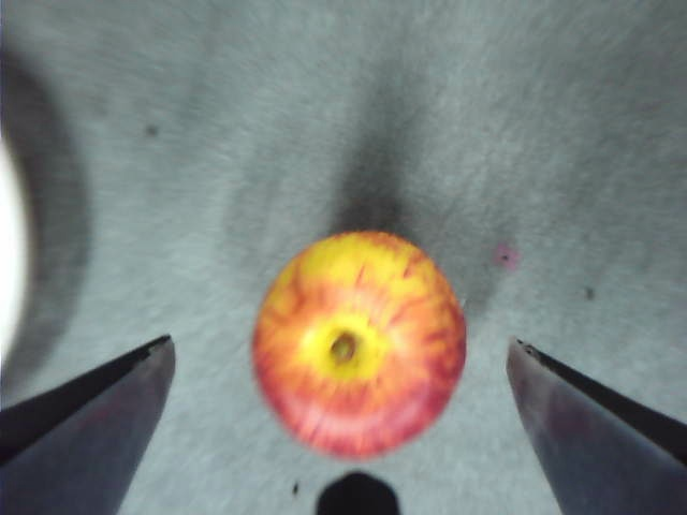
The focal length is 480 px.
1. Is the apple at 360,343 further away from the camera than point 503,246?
nope
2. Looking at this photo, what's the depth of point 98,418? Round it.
approx. 9 cm
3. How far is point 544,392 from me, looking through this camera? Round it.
approx. 11 cm
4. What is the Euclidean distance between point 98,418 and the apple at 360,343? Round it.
approx. 7 cm
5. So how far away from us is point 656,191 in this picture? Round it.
approx. 20 cm
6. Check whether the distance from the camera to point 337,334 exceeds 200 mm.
nope
